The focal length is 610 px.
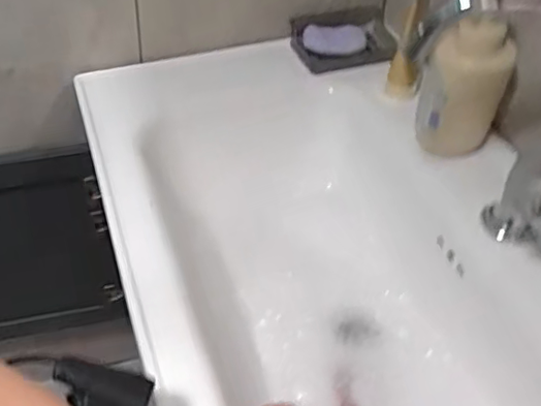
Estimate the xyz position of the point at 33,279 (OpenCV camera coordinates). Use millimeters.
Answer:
(-412, 134, 1012)

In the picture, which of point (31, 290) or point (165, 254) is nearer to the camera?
point (165, 254)

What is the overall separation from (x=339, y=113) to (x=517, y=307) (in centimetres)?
32.2

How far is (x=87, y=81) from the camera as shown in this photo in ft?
2.665

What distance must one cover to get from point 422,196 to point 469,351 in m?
0.197

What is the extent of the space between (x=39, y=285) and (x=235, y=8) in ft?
1.887

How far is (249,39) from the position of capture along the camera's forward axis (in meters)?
0.881

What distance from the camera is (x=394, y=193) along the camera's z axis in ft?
2.625

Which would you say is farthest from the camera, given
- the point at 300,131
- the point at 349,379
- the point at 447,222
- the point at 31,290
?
the point at 31,290

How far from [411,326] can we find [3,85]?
1.987 ft

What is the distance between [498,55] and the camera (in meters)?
0.664

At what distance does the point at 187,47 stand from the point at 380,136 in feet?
0.960

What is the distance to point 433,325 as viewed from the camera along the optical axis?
712 mm

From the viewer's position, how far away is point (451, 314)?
0.712 meters

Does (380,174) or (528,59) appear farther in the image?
(380,174)

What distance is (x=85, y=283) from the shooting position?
41.42 inches

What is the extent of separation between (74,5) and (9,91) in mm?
156

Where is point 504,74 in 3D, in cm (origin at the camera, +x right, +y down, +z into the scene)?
(23.6, -13.2, 67.1)

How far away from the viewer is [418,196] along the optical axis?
78.8 centimetres

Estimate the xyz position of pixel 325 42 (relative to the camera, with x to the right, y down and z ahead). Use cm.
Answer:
(7.4, -22.3, 86.5)

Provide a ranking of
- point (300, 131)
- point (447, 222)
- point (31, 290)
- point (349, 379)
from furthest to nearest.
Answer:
point (31, 290)
point (300, 131)
point (447, 222)
point (349, 379)

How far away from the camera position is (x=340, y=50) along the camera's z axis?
0.862 metres

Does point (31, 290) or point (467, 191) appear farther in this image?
point (31, 290)
